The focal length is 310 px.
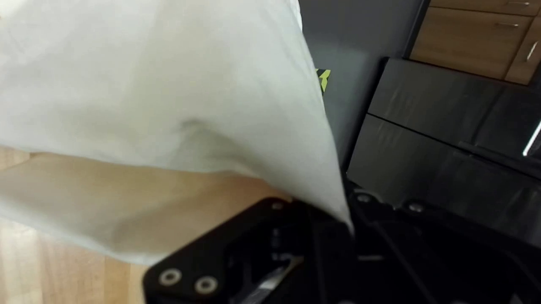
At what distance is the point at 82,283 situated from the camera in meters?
0.314

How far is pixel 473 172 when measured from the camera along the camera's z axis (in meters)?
1.632

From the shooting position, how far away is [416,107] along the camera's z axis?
185.9 centimetres

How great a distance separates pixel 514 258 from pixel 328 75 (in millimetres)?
1695

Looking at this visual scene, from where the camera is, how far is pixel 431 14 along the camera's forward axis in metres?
1.925

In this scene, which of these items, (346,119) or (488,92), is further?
(346,119)

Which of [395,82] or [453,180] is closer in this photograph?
[453,180]

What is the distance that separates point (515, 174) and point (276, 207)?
182.4 cm

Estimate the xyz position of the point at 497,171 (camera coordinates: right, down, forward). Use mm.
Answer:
(1136, 96, 1551)

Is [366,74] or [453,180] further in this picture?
[366,74]

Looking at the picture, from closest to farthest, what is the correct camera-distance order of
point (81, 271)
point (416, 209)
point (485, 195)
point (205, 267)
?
1. point (205, 267)
2. point (416, 209)
3. point (81, 271)
4. point (485, 195)

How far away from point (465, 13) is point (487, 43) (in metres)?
0.229

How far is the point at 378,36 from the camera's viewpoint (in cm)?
185.5

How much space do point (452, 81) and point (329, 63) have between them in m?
0.700

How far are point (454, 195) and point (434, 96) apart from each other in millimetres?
573

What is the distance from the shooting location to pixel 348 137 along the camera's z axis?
2.084m

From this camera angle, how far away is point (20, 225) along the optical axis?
0.849 ft

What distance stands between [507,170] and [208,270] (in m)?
1.861

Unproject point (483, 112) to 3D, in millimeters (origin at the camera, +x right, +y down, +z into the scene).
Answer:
(1106, -208, 1609)

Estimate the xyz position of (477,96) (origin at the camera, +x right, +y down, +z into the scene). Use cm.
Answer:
(108.8, -29.5, 163.2)

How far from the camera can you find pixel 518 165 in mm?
1494

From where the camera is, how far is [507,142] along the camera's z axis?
152.8 cm

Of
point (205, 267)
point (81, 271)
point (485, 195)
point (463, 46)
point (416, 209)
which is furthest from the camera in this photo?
point (463, 46)
